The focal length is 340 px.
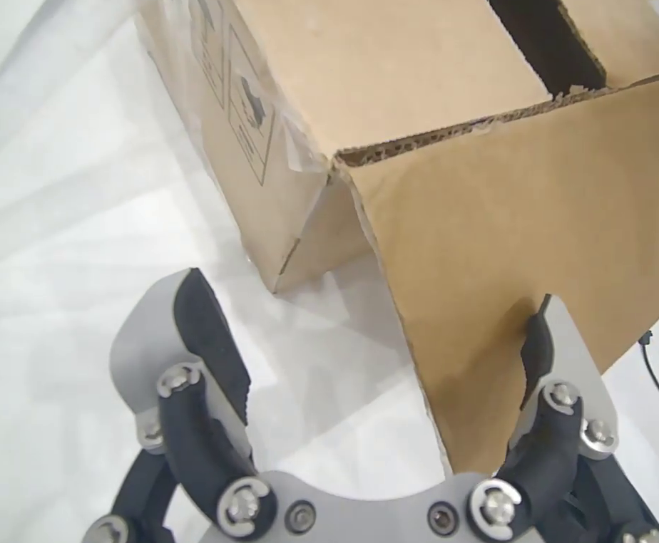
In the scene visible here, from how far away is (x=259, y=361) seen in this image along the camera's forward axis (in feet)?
0.74

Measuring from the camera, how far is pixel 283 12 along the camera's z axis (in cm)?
10.3

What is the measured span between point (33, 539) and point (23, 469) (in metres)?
0.04

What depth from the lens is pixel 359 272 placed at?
0.863 feet

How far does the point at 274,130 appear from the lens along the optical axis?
116 millimetres

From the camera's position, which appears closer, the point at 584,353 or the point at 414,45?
the point at 584,353

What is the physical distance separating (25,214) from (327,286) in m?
0.19

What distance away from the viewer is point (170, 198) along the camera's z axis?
24.1cm

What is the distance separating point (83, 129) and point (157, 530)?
0.843 feet

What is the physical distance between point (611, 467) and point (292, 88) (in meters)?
0.13

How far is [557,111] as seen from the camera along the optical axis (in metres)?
0.12

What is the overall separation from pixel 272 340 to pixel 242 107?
0.15 meters

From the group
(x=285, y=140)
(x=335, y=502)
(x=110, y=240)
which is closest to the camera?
(x=335, y=502)

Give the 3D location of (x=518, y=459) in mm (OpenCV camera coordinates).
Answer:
(40, 40, 66)

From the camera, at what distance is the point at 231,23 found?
11.0 centimetres

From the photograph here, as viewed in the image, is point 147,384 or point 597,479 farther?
point 147,384

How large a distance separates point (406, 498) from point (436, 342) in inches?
2.02

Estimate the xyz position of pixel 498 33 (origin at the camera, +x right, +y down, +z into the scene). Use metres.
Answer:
(0.067, -0.095, 0.127)

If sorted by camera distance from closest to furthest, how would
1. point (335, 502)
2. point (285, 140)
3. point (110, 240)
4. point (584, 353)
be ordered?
point (335, 502) → point (584, 353) → point (285, 140) → point (110, 240)

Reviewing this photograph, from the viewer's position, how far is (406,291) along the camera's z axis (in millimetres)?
95

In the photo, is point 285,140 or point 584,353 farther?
point 285,140

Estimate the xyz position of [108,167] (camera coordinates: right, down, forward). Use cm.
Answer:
(-14.6, -6.9, 23.8)

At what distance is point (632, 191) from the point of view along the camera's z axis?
0.471 ft
